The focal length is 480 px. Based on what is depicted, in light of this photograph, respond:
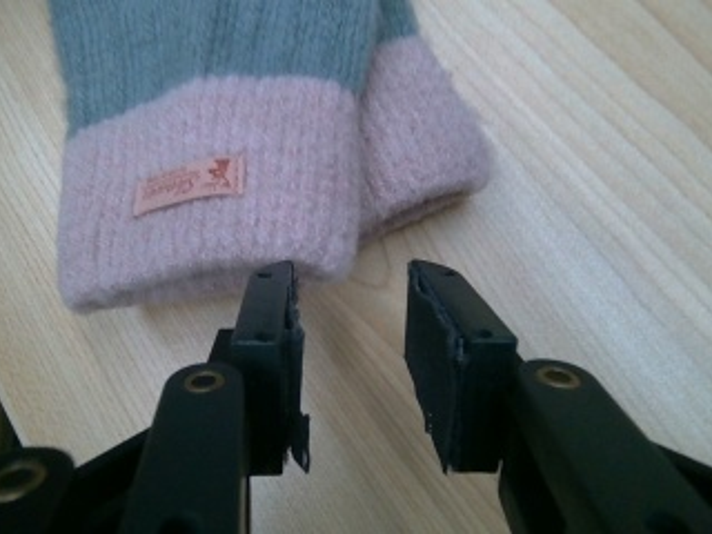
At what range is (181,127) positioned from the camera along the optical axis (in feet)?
0.406

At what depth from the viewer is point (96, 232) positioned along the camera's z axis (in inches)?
4.71

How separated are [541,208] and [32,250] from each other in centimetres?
15.9

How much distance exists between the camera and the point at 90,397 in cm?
13.7

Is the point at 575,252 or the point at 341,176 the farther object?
the point at 575,252

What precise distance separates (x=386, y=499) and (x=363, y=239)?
0.074 meters

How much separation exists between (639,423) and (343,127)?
0.375 feet

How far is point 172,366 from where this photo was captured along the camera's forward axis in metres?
0.139

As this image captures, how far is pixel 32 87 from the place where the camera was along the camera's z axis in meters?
0.154

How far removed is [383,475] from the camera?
136 millimetres

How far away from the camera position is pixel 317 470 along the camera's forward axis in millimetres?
136

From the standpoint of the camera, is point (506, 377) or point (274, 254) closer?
point (506, 377)

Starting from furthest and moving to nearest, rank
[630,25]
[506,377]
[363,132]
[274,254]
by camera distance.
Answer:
[630,25] → [363,132] → [274,254] → [506,377]

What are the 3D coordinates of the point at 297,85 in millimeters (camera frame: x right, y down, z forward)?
(-16, -47, 125)

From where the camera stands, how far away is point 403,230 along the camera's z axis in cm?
14.8

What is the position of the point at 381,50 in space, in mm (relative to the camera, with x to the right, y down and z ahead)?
(7, -64, 143)

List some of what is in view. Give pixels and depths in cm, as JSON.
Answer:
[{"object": "thick pink ribbed cuff", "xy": [208, 205], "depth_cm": 11.7}]
